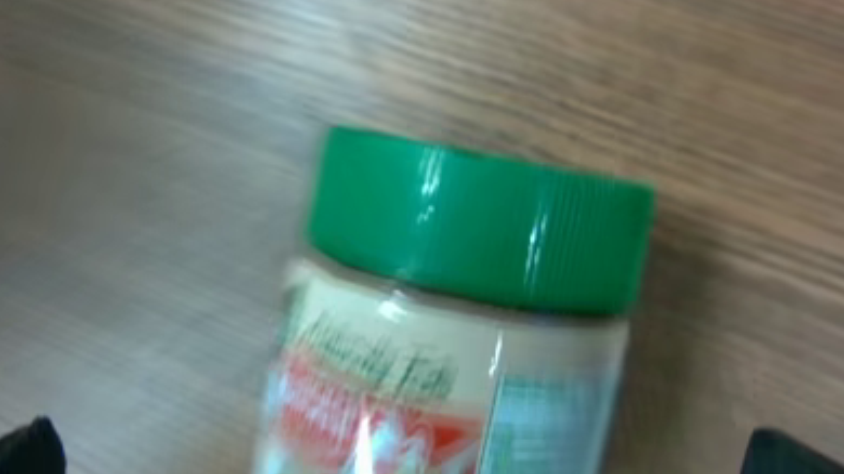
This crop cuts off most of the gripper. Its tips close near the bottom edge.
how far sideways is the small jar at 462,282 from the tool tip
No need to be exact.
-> Right by 0.01 m.
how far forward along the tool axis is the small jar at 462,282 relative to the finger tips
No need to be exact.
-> 0.03 m.
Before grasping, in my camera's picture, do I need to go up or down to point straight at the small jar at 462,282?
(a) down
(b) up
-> (b)
